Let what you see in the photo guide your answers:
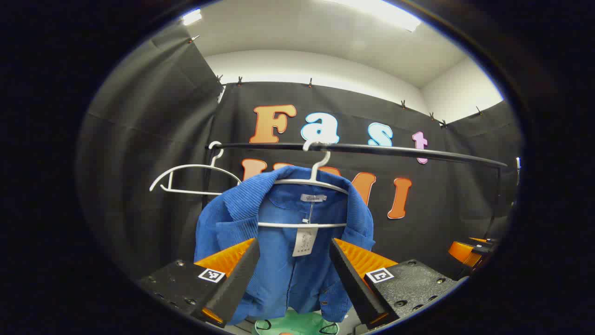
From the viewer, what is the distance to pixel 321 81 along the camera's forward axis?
1.00 metres

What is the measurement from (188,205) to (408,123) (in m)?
1.51

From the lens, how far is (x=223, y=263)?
8.1cm

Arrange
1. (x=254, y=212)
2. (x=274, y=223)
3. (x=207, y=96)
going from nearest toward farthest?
1. (x=254, y=212)
2. (x=274, y=223)
3. (x=207, y=96)

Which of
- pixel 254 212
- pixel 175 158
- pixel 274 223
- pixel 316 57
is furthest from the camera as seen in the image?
pixel 316 57

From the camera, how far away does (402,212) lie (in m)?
0.69

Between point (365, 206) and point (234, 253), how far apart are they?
249 millimetres

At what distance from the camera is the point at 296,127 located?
0.90m

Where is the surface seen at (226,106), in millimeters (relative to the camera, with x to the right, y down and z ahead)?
(-577, -578, 1014)

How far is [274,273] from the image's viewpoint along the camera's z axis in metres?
0.23

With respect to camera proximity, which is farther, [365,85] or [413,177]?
[365,85]

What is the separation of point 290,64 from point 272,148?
4.279 ft

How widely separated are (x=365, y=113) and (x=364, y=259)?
0.98 m

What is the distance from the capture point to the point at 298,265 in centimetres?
28.3

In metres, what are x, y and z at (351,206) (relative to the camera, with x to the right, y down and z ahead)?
(0.102, 0.080, 0.262)

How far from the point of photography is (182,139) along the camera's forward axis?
0.67 m

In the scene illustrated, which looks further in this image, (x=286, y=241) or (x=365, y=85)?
(x=365, y=85)

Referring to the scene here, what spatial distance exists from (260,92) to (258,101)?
11.0cm

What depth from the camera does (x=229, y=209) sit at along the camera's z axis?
0.20m

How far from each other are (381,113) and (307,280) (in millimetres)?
1067

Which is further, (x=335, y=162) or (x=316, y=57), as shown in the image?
(x=316, y=57)

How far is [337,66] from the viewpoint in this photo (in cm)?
102.4

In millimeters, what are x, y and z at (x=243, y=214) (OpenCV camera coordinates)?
(-74, 71, 188)
